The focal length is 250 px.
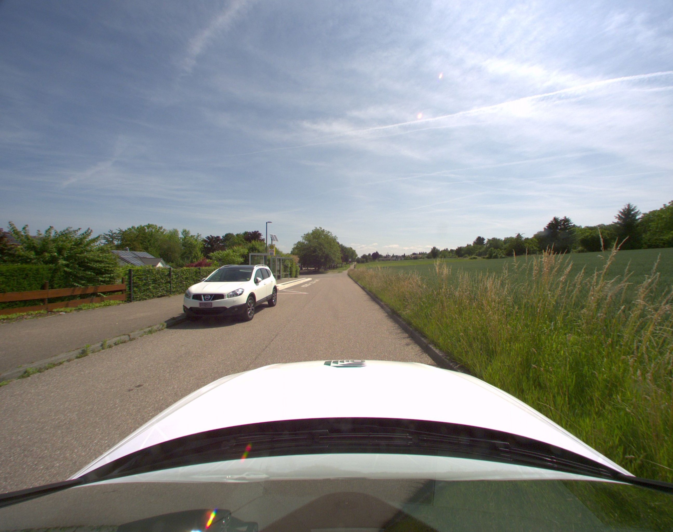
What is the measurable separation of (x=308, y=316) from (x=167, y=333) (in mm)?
3558

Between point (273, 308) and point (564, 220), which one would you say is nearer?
point (273, 308)

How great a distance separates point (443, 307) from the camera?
4.35m

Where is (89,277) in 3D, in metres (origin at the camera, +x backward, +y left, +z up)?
(-8.22, 8.20, -0.42)

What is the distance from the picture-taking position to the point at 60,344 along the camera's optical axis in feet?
15.5

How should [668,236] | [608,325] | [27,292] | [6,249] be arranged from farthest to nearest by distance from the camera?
[668,236] → [6,249] → [27,292] → [608,325]

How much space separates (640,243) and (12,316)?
8998 cm

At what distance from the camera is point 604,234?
66063 mm

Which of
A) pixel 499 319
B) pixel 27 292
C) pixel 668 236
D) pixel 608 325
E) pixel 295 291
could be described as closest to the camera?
pixel 608 325

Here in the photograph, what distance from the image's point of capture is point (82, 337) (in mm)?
5060

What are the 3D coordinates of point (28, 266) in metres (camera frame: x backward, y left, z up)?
(-6.74, 8.37, -0.05)

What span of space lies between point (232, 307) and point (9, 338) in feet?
13.0

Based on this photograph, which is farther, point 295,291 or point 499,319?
point 295,291

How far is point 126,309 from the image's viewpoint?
27.0 feet

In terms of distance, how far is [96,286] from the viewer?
8.47 m

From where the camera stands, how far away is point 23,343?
4.59 metres

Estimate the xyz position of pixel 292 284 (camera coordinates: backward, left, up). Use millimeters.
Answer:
(-22803, 4437, -1826)

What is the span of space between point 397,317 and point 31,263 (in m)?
10.8

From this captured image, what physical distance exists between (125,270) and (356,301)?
940 centimetres

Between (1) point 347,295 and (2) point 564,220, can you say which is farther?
(2) point 564,220

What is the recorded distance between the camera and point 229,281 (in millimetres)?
7514

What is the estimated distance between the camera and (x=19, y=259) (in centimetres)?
745

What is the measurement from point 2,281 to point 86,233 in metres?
2.97
